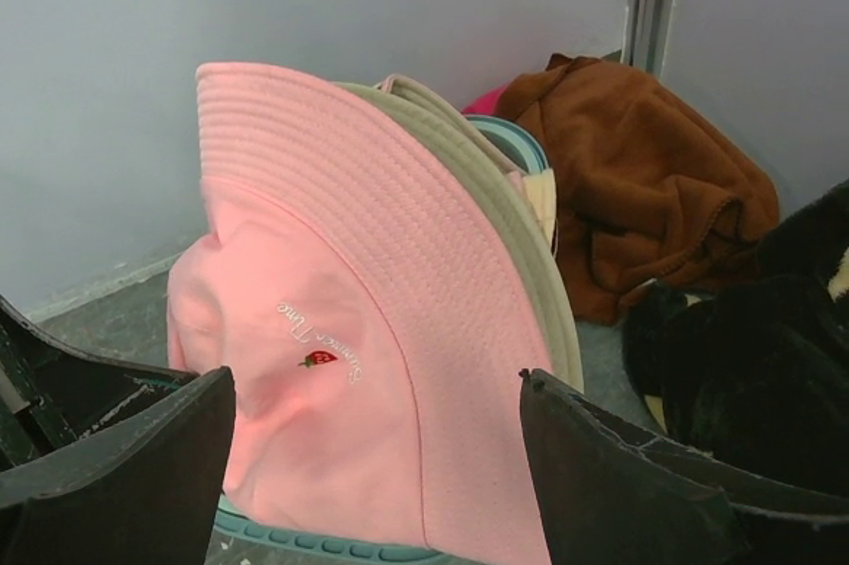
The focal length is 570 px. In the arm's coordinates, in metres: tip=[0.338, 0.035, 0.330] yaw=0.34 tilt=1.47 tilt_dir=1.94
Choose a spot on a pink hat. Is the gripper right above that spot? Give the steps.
Pink hat: pixel (354, 337)
Where the gripper would land: (452, 498)
Offset right in the image ≈ -0.033 m
Offset up in the image ≈ 0.066 m
Image right, in the arm's axes = (cos(yaw), sin(yaw)) = (cos(0.34), sin(0.34)) = (0.943, 0.333)
Image up, in the arm's axes = (-sin(yaw), cos(yaw)) = (-0.333, 0.943)
Move = offset right × image right + offset up × image up = -0.033 × (0.943, 0.333) + 0.066 × (-0.333, 0.943) = (-0.053, 0.051) m
New position = tip + move = (0.338, 0.035) + (-0.053, 0.051) = (0.285, 0.086) m
Distance to move = √((-0.053)² + 0.051²) = 0.074 m
Lined up (within 0.02 m)? 0.074 ≥ 0.02, so no
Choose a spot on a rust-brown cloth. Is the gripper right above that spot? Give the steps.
Rust-brown cloth: pixel (638, 176)
Where the gripper would land: (452, 498)
Offset right in the image ≈ 0.153 m
Offset up in the image ≈ 0.293 m
Image right, in the arm's axes = (cos(yaw), sin(yaw)) = (cos(0.34), sin(0.34)) = (0.943, 0.333)
Image up, in the arm's axes = (-sin(yaw), cos(yaw)) = (-0.333, 0.943)
Move = offset right × image right + offset up × image up = 0.153 × (0.943, 0.333) + 0.293 × (-0.333, 0.943) = (0.047, 0.327) m
New position = tip + move = (0.338, 0.035) + (0.047, 0.327) = (0.385, 0.362) m
Distance to move = √(0.047² + 0.327²) = 0.330 m
Lined up (within 0.02 m)? 0.330 ≥ 0.02, so no
